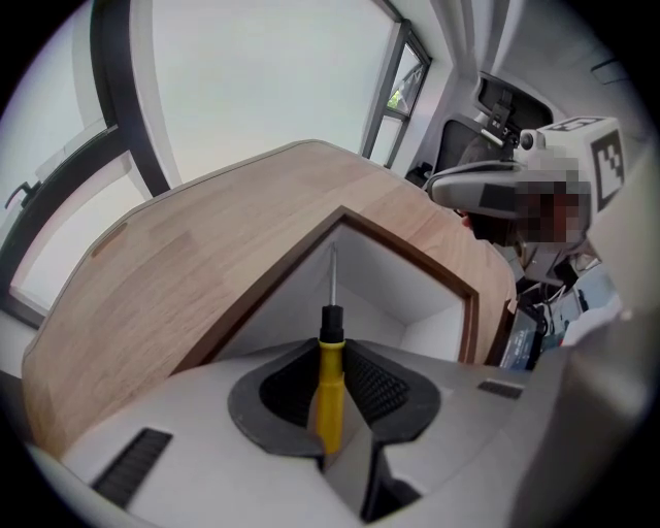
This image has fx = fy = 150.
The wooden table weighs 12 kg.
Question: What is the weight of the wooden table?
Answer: The wooden table weighs 12 kg.

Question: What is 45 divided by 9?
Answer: 45 divided by 9 is 5.

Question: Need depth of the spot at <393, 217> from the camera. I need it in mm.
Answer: around 280 millimetres

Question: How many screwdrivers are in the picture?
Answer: There is one screwdriver.

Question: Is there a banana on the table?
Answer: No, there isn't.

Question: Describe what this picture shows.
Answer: A gripper holds a yellow and black screwdriver over an open white box with a brown rim on a wooden table, near some windows.

